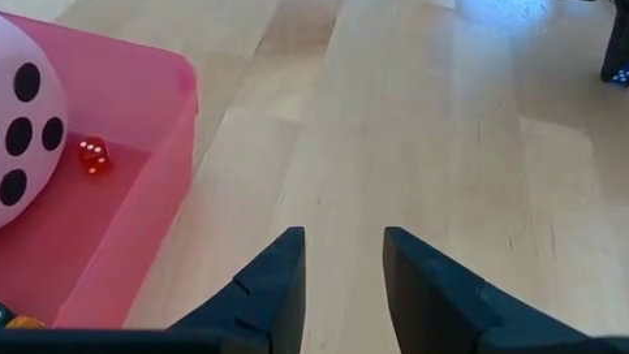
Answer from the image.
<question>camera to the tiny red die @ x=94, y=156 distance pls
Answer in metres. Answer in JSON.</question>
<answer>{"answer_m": 0.215}</answer>
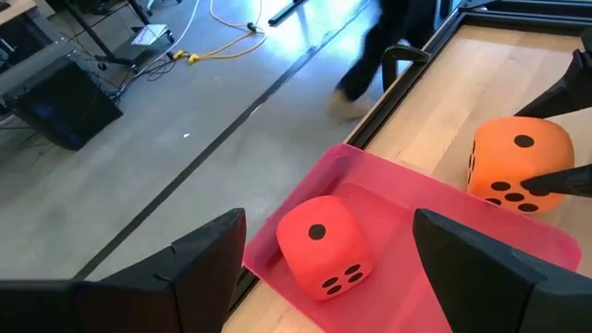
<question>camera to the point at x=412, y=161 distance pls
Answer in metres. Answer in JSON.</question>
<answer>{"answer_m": 0.433}</answer>
